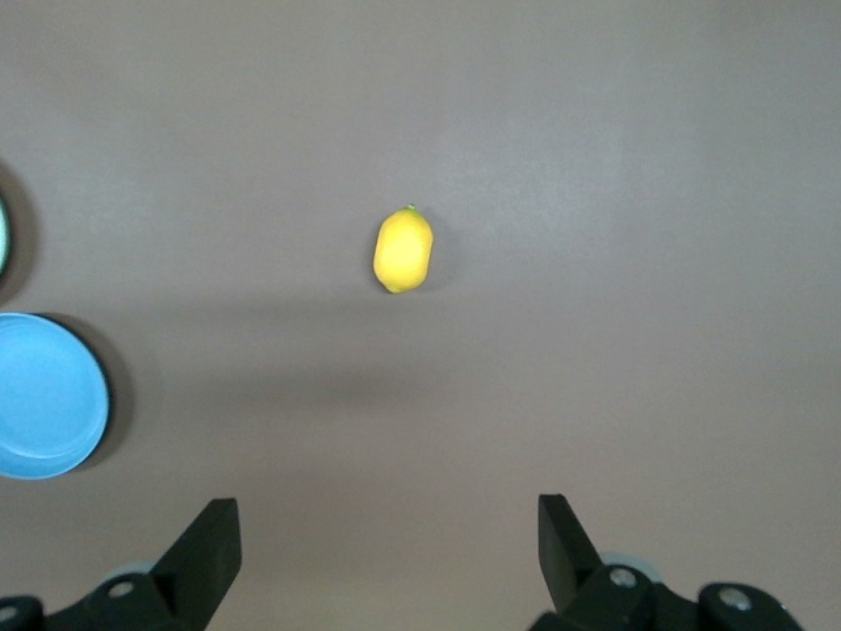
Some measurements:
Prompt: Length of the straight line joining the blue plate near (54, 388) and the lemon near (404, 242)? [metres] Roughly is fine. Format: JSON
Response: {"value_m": 0.46}

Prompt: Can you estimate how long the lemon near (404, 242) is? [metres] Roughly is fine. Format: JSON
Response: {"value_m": 0.09}

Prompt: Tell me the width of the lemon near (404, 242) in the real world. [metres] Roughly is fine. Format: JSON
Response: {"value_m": 0.05}

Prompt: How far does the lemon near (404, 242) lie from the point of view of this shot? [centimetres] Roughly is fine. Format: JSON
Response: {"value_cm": 51}

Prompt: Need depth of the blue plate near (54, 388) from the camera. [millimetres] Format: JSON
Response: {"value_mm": 598}

